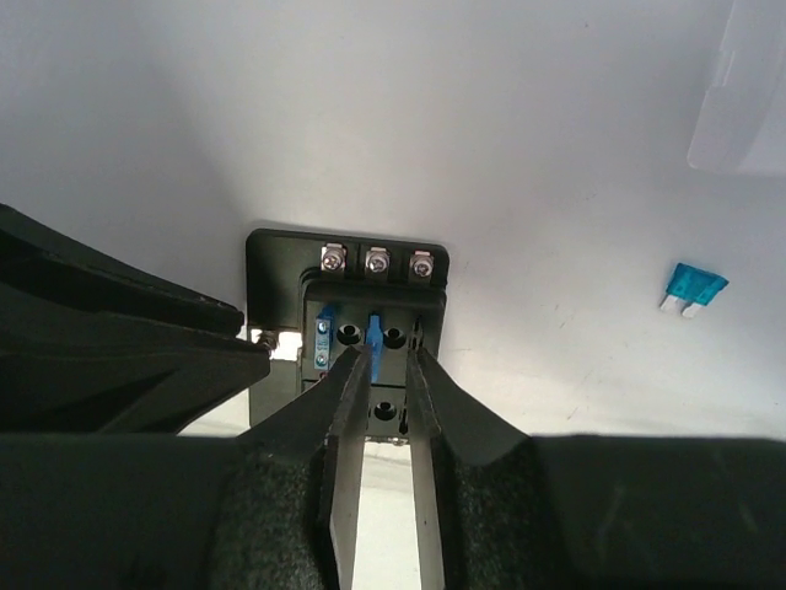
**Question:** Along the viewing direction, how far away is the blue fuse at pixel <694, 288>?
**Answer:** 17.8 cm

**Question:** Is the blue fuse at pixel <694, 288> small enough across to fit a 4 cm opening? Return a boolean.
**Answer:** True

